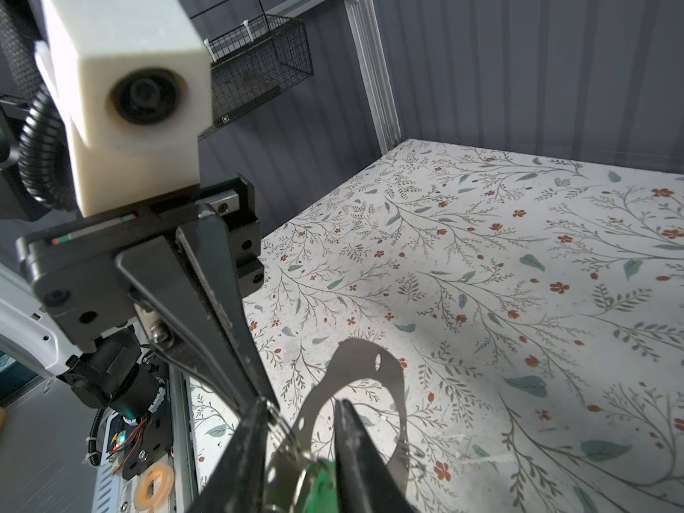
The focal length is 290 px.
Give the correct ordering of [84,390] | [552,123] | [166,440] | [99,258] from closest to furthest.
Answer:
[99,258] < [84,390] < [166,440] < [552,123]

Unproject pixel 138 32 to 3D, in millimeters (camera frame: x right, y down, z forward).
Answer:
(-46, -48, 58)

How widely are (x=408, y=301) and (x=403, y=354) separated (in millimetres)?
79

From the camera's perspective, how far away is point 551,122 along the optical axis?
54.5 cm

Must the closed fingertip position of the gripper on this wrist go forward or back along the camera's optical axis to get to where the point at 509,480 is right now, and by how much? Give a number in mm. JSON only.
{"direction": "forward", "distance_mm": 169}

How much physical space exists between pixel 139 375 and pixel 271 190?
490mm

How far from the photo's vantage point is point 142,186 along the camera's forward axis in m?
0.109

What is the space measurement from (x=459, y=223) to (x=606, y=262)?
0.582 feet

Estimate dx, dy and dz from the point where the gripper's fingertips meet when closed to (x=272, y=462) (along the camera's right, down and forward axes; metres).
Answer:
(-0.009, 0.019, 0.005)

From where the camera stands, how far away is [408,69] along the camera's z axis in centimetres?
70.3

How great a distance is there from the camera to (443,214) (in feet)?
1.759

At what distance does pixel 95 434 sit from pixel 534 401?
597 mm

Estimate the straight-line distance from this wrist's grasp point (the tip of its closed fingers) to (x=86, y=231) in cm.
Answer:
10.4

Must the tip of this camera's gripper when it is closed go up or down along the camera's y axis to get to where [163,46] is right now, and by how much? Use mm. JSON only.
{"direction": "up", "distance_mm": 95}

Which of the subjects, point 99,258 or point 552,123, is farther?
point 552,123

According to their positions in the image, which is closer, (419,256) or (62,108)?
(62,108)

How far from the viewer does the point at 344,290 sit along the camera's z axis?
48.0 centimetres

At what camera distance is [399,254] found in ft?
1.635

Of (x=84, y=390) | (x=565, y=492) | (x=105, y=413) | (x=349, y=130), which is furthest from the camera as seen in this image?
(x=349, y=130)

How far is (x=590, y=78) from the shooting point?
47.2cm

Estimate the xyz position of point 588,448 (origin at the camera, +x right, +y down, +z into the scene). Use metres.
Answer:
(0.195, 0.144, 0.267)

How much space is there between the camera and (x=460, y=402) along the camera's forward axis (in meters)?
0.314

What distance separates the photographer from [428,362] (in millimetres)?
353

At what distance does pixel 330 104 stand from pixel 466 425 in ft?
2.309

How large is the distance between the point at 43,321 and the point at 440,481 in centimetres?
45.7

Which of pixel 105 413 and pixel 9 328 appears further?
pixel 105 413

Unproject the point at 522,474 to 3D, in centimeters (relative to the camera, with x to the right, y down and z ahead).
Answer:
(14.5, 16.7, 26.5)
